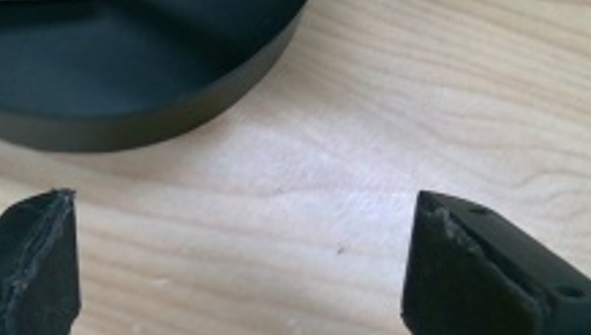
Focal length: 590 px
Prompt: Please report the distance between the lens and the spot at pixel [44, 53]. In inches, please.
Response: Approximately 7.0 inches.

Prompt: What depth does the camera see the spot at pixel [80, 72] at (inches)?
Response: Approximately 7.0 inches.

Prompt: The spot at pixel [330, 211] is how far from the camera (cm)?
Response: Approximately 18.6 centimetres.

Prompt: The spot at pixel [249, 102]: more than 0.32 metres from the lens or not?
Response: No.

